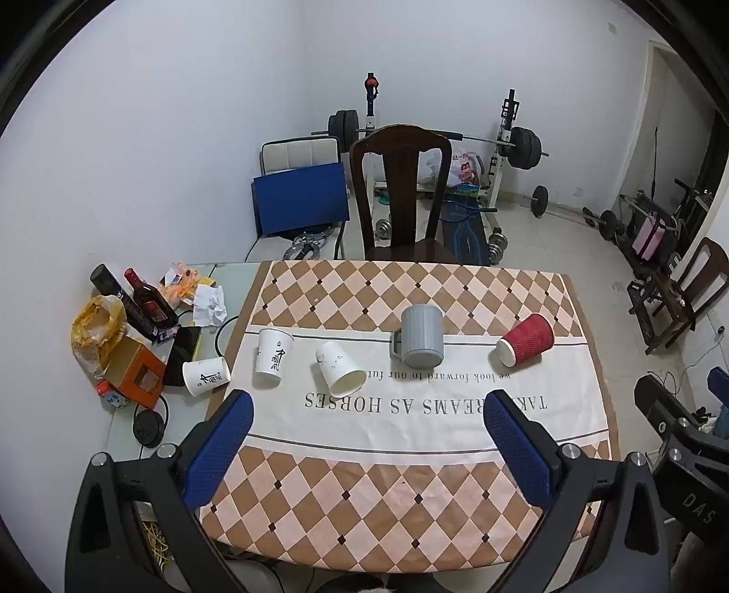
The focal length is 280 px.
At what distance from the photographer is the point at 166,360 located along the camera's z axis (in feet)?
1.802

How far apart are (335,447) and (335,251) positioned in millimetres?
920

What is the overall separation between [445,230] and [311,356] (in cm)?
146.3

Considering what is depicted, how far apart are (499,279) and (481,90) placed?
185.7cm

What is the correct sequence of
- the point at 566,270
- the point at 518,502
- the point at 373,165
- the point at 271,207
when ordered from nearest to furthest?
the point at 518,502
the point at 271,207
the point at 566,270
the point at 373,165

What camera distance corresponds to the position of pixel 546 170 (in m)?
1.938

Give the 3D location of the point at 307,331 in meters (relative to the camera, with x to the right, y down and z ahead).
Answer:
(-0.128, 0.048, 0.595)

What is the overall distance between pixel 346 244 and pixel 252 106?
3.209 feet

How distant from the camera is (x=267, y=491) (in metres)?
0.391

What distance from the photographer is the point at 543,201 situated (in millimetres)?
2017

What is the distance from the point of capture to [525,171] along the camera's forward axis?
199.9cm

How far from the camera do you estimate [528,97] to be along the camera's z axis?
144.7 centimetres

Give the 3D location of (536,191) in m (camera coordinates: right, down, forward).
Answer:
(1.560, -1.082, 2.069)

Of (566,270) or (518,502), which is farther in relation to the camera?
(566,270)

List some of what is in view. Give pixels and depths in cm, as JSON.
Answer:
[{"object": "white paper cup", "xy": [340, 368], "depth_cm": 46.8}, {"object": "checkered tablecloth", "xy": [410, 497], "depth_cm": 38.4}, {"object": "grey mug", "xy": [422, 336], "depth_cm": 49.1}, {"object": "red ribbed paper cup", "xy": [525, 340], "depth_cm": 48.6}, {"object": "dark wooden chair", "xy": [403, 192], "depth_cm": 107.7}, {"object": "orange box", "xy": [132, 372], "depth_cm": 41.4}]

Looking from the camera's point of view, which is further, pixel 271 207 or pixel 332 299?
pixel 271 207

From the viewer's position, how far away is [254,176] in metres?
1.162

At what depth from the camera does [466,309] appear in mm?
616
